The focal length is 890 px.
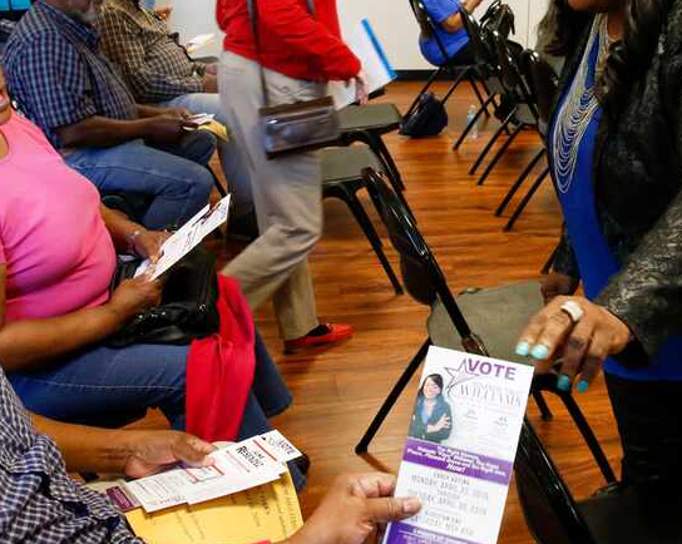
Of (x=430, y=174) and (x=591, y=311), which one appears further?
(x=430, y=174)

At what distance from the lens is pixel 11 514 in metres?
1.11

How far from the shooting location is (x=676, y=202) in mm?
1108

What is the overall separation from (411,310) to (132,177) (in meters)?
1.18

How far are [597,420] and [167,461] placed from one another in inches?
63.1

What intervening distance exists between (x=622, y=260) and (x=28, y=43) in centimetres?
222

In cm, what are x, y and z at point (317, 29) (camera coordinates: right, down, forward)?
(-7, -74, 269)

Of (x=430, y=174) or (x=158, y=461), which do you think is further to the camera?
(x=430, y=174)

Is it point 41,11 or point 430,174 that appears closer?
point 41,11

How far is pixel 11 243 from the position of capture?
1.72m

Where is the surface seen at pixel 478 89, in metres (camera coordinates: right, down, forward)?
(1.08, -1.43, 6.93)

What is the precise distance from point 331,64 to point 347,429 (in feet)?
3.71

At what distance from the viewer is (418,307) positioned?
11.6ft

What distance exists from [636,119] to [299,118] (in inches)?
62.4

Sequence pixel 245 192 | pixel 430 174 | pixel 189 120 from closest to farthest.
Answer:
pixel 189 120
pixel 245 192
pixel 430 174

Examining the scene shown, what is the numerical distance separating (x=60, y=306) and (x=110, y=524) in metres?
0.70

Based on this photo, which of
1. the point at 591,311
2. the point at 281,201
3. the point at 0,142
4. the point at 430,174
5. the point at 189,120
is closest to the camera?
the point at 591,311

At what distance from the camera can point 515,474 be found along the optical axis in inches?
45.6

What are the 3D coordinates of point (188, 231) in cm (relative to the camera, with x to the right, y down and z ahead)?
(-35, -9, 203)

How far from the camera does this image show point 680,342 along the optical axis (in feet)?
4.67

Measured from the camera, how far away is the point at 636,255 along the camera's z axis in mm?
1072

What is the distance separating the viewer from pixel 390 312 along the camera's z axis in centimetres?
349

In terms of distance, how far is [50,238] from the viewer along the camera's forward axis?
5.84 ft
